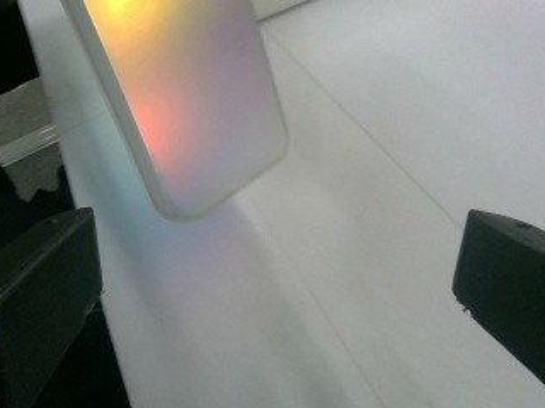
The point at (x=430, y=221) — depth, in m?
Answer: About 0.222 metres
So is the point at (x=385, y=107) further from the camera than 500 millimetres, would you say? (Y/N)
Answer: N
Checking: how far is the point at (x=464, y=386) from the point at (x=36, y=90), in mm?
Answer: About 1905 millimetres
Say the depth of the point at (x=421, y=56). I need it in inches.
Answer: About 11.7 inches
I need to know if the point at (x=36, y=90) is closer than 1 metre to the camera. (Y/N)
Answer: N
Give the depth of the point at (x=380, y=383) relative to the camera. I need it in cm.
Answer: About 18.1 centimetres
